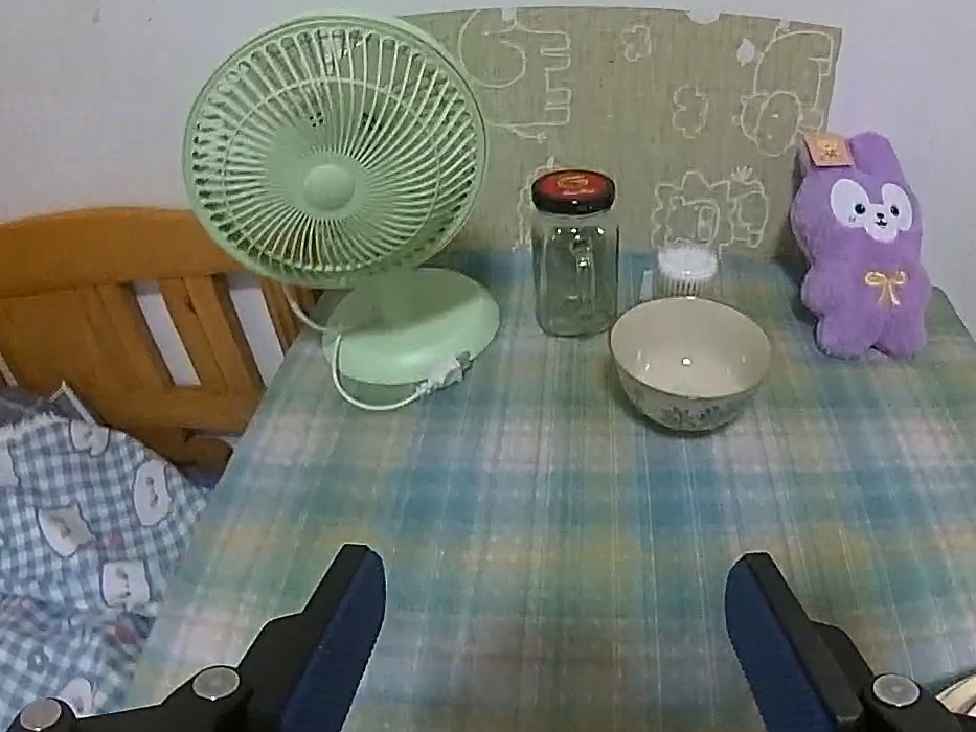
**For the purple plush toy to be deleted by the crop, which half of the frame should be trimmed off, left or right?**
right

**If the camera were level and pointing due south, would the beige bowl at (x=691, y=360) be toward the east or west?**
west

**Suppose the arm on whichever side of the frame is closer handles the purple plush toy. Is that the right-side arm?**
yes

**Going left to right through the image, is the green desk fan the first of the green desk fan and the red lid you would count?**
yes

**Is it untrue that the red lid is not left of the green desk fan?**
no

